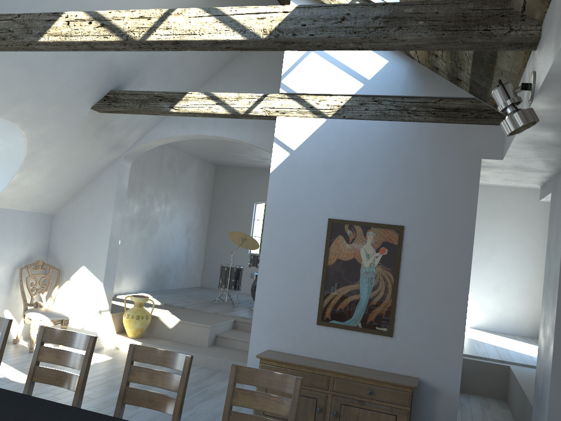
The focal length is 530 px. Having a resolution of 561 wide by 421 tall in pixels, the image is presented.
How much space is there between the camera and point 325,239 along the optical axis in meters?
5.20

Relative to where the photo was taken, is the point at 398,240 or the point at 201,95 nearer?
the point at 398,240

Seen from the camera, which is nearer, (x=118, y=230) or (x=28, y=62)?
(x=28, y=62)

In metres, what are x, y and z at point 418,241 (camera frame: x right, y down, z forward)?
(1.29, 0.29, 4.93)

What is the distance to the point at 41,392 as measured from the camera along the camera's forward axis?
211 inches

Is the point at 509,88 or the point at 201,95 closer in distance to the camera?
the point at 509,88

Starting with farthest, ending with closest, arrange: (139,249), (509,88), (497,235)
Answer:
(497,235), (139,249), (509,88)

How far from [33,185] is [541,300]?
9.27m

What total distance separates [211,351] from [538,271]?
6.81m

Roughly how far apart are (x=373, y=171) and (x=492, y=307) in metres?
6.83

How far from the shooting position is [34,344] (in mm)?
7297

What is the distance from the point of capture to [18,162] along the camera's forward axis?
6383 mm

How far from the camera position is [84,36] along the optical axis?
390 centimetres

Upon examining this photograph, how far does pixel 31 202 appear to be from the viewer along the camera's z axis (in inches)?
283

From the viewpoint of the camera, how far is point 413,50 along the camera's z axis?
3315mm

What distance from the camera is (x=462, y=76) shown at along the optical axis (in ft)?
15.1

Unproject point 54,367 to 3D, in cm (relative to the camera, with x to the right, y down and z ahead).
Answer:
(-268, 187, 627)

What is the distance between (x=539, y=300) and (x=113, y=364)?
318 inches

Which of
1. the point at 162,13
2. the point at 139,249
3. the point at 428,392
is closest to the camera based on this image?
the point at 162,13

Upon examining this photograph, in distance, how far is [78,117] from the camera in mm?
6256

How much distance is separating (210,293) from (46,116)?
20.9ft

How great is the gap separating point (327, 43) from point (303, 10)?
264 mm

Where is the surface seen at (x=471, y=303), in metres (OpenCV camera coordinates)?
(3.90, 1.90, 10.72)
